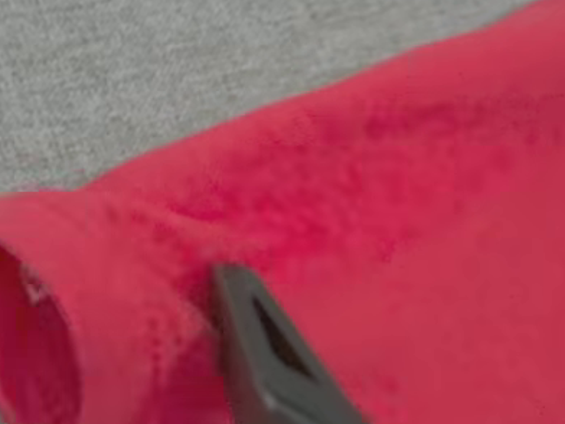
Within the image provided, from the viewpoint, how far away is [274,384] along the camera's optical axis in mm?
84

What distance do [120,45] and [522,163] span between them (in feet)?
0.26

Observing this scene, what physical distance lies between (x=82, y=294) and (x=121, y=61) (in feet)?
0.17

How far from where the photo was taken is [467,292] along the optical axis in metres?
0.14

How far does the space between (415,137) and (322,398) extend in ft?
0.23

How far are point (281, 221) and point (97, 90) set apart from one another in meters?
0.04

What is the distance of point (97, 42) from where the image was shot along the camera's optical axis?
127 millimetres

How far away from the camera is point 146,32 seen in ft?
0.43

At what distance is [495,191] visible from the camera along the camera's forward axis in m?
0.14

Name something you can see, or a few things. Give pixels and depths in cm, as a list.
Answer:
- garment (460, 292): 13.4 cm

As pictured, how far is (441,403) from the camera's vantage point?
0.408 ft

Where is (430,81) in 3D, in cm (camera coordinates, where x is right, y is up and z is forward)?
(2.6, 2.4, 14.4)

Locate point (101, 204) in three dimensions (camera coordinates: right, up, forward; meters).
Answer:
(-0.028, 0.001, 0.110)

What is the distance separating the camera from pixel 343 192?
0.431 ft

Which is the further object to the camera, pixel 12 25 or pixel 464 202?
pixel 464 202

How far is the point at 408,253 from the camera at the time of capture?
133 mm
